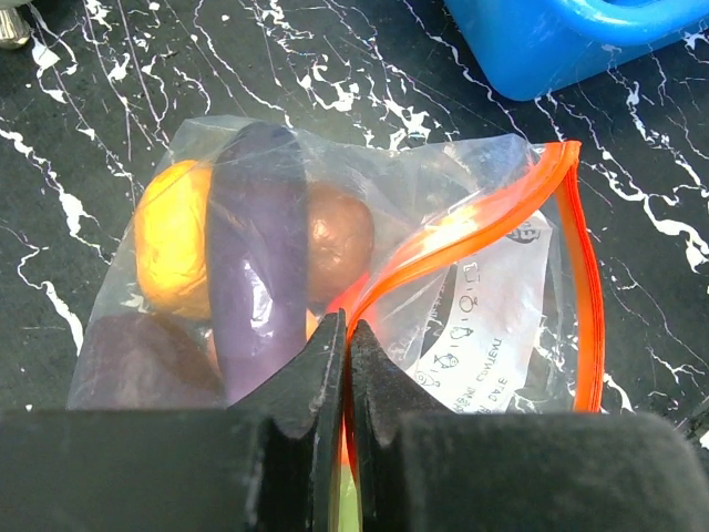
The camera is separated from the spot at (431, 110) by 34.1 cm.
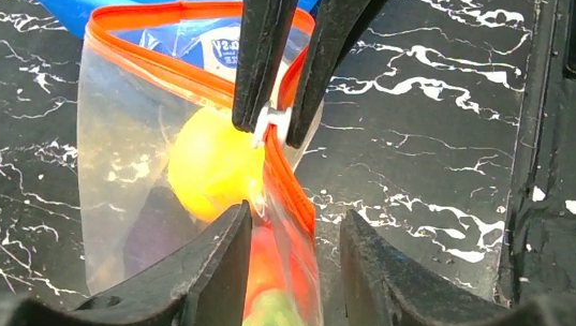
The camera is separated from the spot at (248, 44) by 12.6 cm.
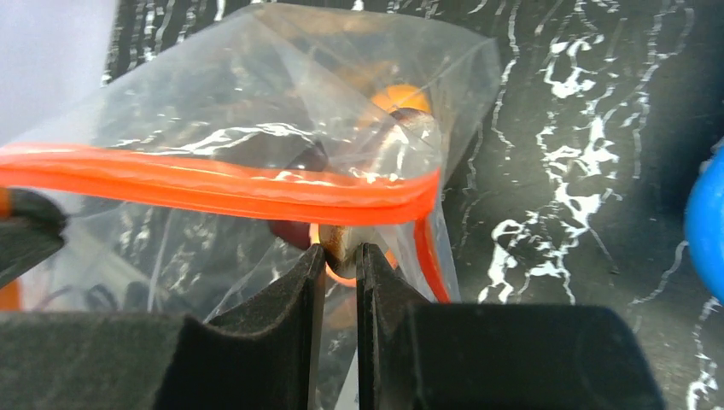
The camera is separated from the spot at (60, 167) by 9.3 cm.
